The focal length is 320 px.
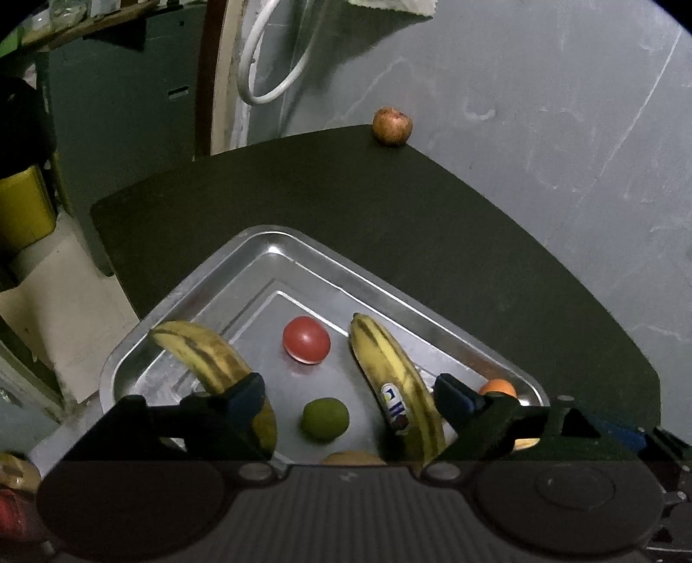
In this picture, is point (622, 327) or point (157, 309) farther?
point (622, 327)

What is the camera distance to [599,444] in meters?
0.06

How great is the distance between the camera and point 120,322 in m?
0.90

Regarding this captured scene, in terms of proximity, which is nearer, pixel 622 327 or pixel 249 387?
pixel 249 387

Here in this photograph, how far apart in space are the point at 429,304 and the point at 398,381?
112 mm

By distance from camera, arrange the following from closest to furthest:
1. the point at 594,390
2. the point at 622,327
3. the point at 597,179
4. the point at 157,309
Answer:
the point at 157,309 < the point at 594,390 < the point at 597,179 < the point at 622,327

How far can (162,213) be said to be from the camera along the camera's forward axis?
0.26m

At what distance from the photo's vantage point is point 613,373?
0.32m

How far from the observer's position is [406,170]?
0.44 m

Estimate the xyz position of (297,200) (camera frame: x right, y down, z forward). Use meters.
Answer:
(-0.055, -0.105, 0.324)

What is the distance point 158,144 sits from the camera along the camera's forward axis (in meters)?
0.82

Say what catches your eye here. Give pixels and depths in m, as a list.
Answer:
- green lime (325,419): 0.179 m
- matt dark table (433,225): 0.369 m

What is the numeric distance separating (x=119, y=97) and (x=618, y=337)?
1.25m

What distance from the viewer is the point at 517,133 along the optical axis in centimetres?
38.3

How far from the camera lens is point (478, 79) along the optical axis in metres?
0.37

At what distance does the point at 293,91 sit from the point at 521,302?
2.080 feet

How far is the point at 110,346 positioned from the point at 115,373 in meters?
0.95

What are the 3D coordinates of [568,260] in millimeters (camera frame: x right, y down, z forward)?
(350, -62, 424)
